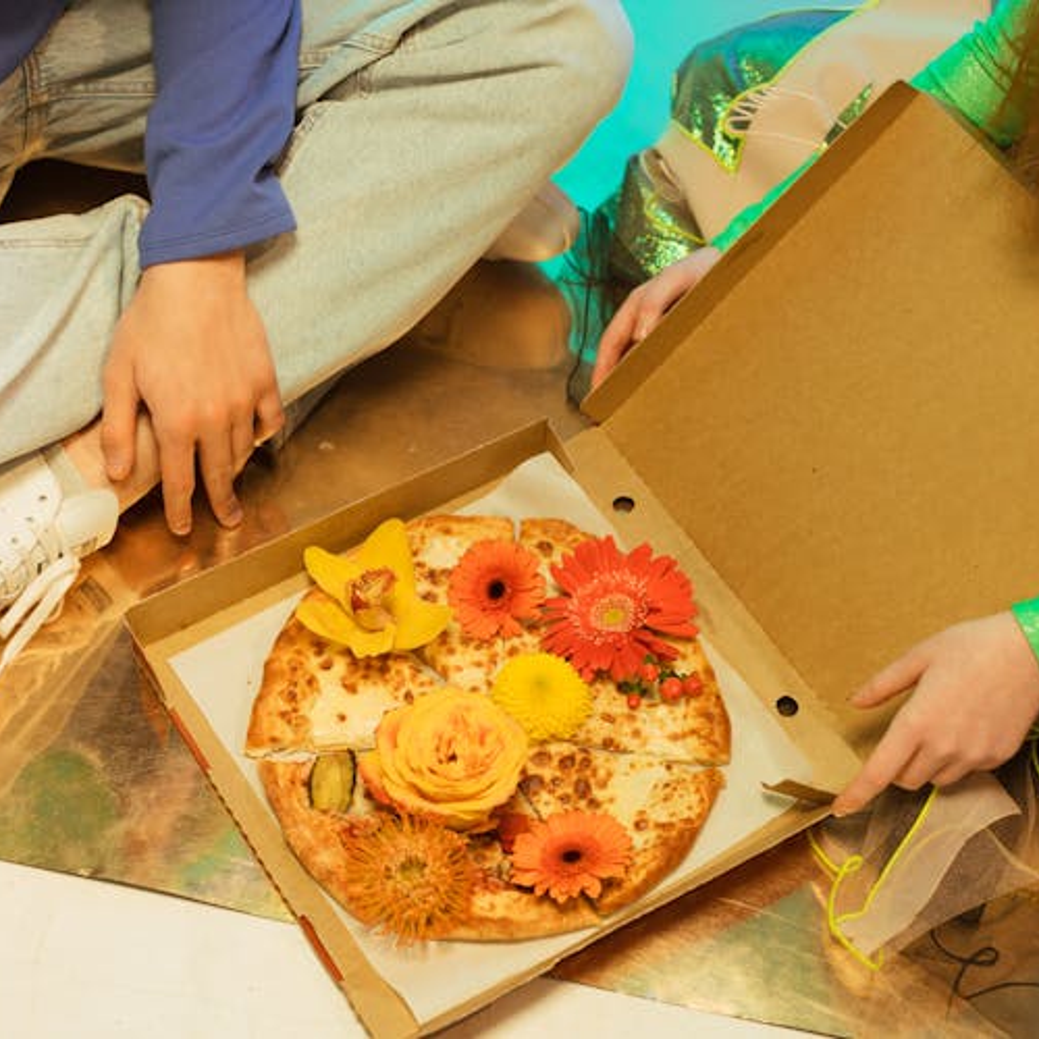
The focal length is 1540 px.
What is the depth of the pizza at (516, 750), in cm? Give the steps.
Endpoints: (247, 726), (730, 726)
Physical size ≈ 30.1 cm
Apparent size = 730 - 247 = 483 px
Distance = focal length * physical size / apparent size = 1540 * 30.1 / 483 = 96.0 cm
